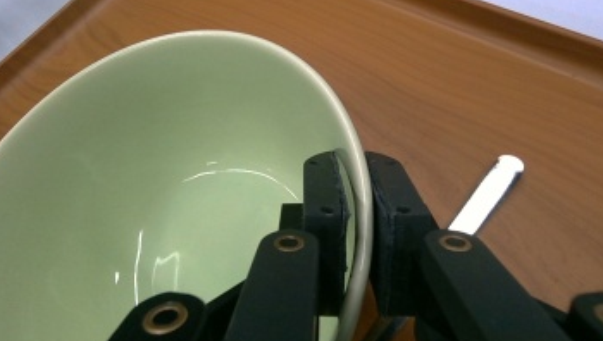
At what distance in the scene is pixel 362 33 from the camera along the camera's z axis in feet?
0.60

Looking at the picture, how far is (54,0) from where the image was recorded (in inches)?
11.25

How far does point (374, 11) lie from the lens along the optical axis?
0.608 ft

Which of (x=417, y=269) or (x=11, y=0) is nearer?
(x=417, y=269)

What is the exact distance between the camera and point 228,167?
0.17 m

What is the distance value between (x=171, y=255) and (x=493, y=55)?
162mm

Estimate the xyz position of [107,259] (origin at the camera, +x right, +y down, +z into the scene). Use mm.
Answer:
(-78, 36, 155)

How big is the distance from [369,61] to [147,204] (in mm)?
120

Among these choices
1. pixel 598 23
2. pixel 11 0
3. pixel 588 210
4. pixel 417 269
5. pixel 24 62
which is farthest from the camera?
pixel 11 0

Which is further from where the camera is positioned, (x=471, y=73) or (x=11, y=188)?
(x=471, y=73)

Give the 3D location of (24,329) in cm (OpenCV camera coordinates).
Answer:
(-7.9, 4.6, 11.1)

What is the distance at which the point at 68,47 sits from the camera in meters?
0.25

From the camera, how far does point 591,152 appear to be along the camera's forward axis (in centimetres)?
12.8

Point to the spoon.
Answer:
(484,195)

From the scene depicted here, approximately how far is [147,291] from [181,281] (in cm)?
1.5

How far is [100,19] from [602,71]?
0.28m

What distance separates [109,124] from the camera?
0.491ft

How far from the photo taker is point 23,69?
251 mm
